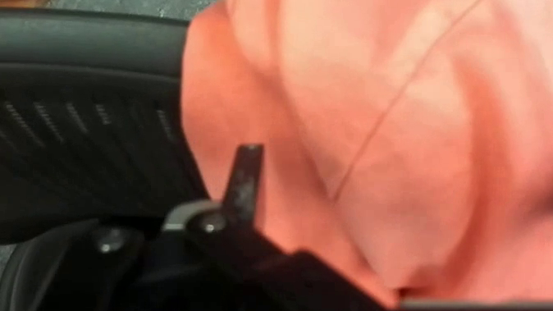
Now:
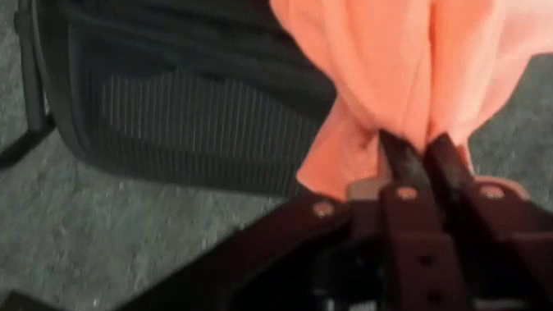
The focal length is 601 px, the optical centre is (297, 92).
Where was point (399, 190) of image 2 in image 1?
on the gripper
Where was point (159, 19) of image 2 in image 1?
out of view
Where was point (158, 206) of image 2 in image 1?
out of view
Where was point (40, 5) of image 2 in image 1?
[19, 307]
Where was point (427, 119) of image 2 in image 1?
moved
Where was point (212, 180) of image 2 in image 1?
out of view
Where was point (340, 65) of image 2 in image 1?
moved
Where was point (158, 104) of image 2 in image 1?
out of view
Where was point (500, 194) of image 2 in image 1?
on the gripper
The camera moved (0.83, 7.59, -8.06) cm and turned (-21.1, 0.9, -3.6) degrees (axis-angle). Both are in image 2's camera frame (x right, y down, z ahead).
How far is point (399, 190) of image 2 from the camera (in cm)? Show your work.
Same point in image 1: it moves with the camera, so can't triangulate
Depth by eye ≈ 12.7 cm
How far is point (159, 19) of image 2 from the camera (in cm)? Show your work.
Same point in image 1: out of view, so can't triangulate
Depth by eye ≈ 40.0 cm
